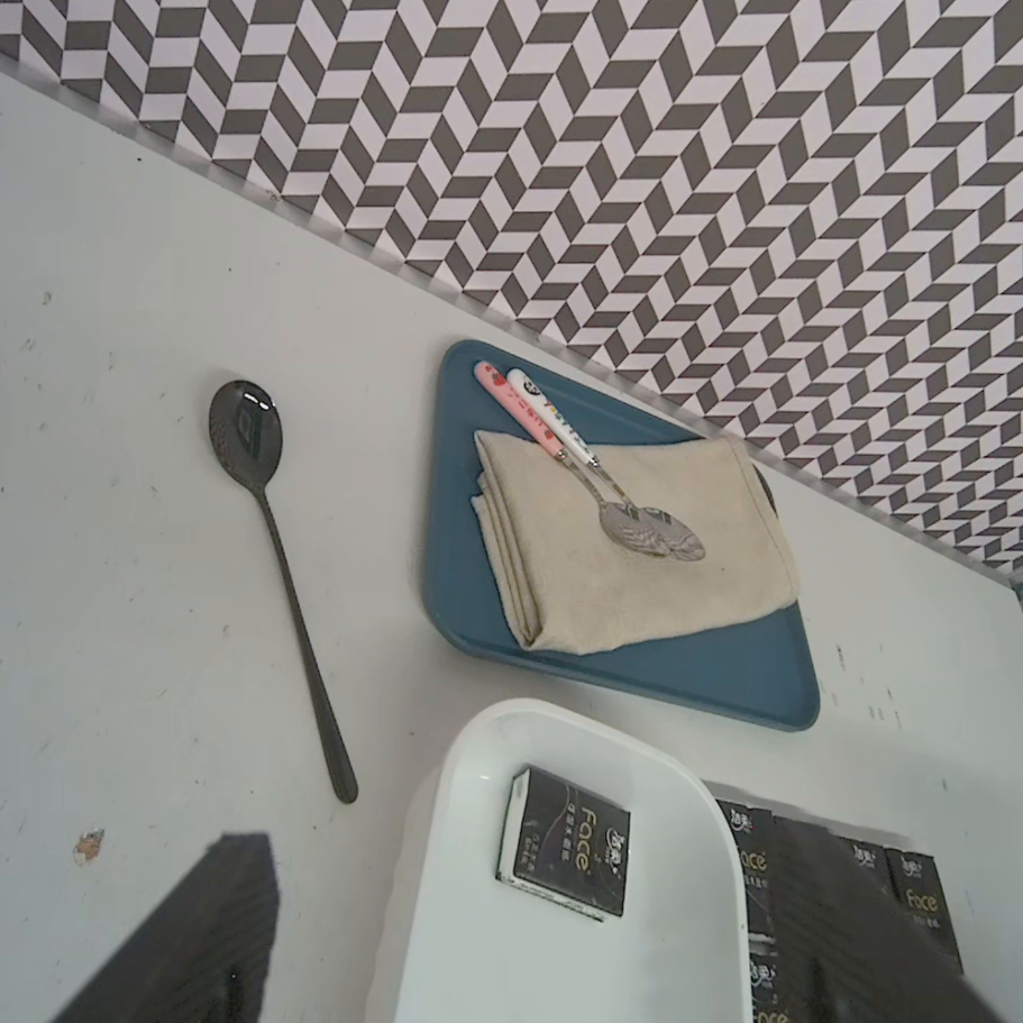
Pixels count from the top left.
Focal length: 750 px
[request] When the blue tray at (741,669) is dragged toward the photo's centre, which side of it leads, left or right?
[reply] Left
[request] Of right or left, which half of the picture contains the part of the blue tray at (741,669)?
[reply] Right
